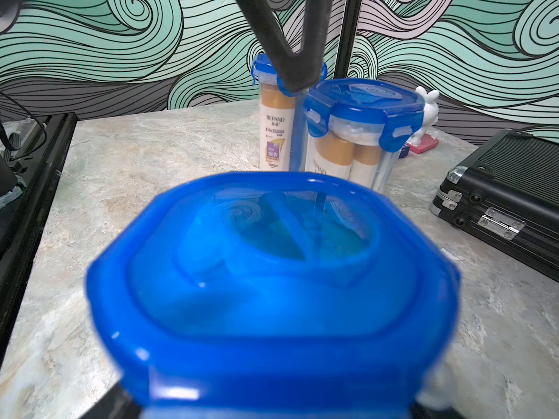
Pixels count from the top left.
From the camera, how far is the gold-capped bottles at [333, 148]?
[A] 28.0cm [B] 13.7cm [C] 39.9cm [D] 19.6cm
D

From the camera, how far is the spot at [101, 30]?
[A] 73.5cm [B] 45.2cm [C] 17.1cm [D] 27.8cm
B

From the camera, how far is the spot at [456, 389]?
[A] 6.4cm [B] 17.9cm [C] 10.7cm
B

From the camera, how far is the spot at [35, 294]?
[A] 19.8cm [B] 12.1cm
A

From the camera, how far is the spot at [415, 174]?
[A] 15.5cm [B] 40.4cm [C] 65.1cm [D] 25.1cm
B

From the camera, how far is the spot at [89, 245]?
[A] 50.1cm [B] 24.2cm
B

